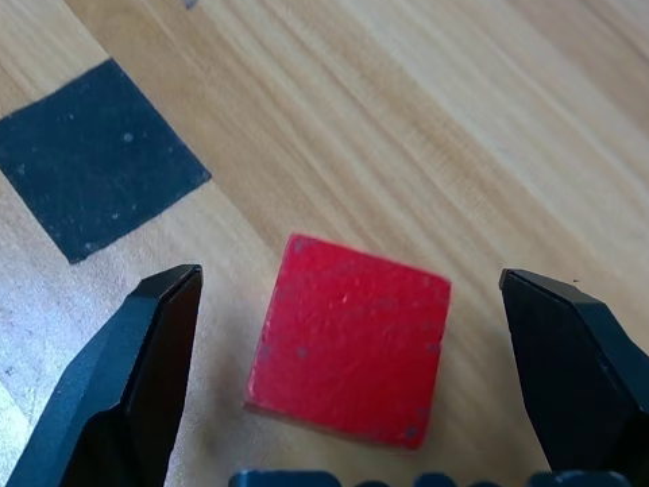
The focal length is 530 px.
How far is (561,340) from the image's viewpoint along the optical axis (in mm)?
102

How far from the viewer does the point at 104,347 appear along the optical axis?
0.087 metres

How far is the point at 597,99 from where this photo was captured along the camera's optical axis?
195 mm

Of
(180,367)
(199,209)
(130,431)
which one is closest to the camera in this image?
(130,431)

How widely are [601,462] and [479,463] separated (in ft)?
0.199

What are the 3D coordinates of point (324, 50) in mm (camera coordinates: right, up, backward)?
(0, 67, -187)

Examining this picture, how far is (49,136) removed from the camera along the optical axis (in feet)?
0.521

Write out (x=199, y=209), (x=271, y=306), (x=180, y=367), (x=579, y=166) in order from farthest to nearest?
(x=579, y=166) → (x=199, y=209) → (x=271, y=306) → (x=180, y=367)

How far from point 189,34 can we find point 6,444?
0.137 meters

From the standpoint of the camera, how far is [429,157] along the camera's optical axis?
17.6 centimetres

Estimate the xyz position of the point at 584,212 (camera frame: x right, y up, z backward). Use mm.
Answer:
(85, 10, -176)

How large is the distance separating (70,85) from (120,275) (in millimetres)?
67

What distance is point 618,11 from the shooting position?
214 mm

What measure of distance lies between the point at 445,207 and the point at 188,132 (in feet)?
0.278

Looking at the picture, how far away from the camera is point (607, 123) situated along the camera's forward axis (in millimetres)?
192

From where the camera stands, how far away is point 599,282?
0.167 meters

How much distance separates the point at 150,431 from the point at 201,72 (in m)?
0.126

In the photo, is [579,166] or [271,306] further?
[579,166]

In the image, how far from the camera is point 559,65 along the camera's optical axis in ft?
0.652

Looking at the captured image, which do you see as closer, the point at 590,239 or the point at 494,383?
the point at 494,383

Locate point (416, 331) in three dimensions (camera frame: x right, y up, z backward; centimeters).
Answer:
(2.4, -2.3, -14.0)

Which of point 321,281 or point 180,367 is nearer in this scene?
point 180,367

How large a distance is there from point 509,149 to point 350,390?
10.2 cm
